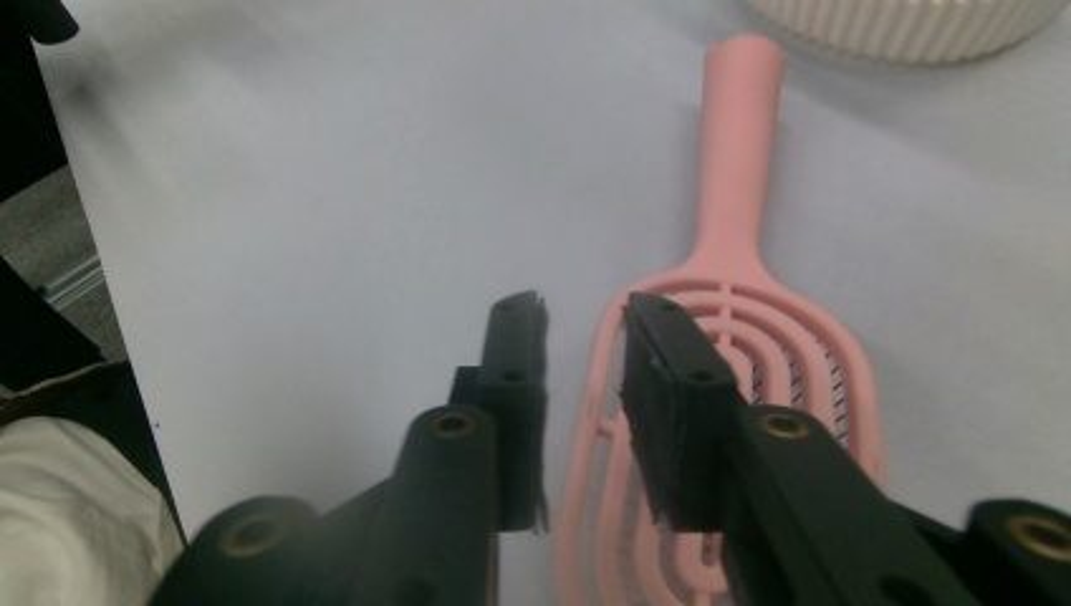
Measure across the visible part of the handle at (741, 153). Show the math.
Real size ≈ 2.2 cm
Opposite edges: (703, 151), (769, 156)
Size in pixels = sqrt((769 - 703)^2 + (156 - 151)^2) = 66 px
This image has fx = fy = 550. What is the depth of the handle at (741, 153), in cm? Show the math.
Depth = focal length * real size / size in pixels = 550 * 2.2 / 66 = 18.3 cm
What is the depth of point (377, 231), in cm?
23.7
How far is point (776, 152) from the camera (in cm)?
22.1
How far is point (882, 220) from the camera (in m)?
0.198
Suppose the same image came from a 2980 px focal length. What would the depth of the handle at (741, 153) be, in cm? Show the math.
Depth = focal length * real size / size in pixels = 2980 * 2.2 / 66 = 99.3 cm
